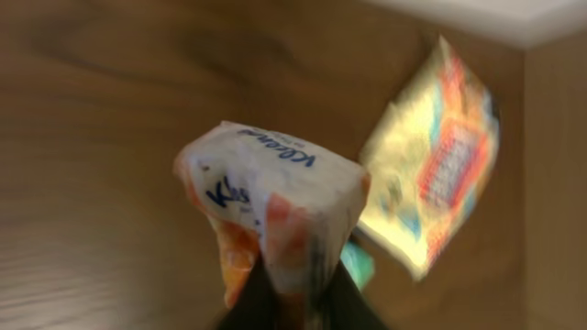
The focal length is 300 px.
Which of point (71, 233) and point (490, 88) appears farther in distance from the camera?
point (490, 88)

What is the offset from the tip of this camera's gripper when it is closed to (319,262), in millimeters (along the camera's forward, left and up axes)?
(-28, -7, 13)

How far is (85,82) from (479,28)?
45.4 centimetres

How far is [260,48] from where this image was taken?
265mm

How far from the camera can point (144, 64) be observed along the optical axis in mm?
226

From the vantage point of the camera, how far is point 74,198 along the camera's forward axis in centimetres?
20.8

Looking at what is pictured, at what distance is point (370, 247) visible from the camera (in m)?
0.317

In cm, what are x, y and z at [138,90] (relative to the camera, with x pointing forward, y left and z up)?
(22.4, 11.6, 5.6)

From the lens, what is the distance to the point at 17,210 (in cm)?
19.5

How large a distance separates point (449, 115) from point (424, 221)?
121 mm

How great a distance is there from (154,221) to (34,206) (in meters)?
0.076

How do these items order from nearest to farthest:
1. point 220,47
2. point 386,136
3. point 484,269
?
point 220,47
point 386,136
point 484,269

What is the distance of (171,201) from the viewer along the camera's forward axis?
235 millimetres

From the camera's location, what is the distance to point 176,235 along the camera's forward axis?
0.775ft

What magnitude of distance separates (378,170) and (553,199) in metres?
0.303

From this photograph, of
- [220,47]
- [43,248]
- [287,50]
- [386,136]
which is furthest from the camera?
[386,136]

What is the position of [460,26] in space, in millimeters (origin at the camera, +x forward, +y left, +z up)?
(378, -218, 177)

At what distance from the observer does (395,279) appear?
0.333 m

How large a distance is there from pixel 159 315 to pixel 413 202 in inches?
9.68

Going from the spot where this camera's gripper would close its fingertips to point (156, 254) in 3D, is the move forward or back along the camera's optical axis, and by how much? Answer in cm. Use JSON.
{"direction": "forward", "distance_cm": 13.6}

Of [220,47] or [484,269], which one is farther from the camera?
[484,269]

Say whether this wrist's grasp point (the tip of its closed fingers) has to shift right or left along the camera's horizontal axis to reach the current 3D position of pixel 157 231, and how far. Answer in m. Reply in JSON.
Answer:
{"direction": "left", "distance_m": 0.104}

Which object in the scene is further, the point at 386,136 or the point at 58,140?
the point at 386,136

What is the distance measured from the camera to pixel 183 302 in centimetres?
23.9

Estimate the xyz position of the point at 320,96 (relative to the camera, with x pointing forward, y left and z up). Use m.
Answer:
(0.291, -0.029, 0.066)

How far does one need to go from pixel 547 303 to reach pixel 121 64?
60.1 cm

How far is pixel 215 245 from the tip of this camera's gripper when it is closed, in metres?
0.170
